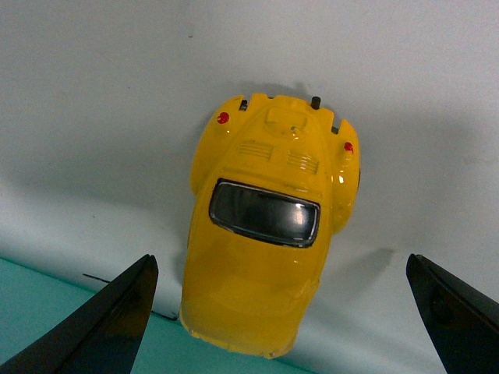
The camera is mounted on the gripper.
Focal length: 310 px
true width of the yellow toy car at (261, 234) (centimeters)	3.5
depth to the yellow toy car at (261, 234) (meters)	0.075
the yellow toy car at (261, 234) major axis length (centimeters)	7.4
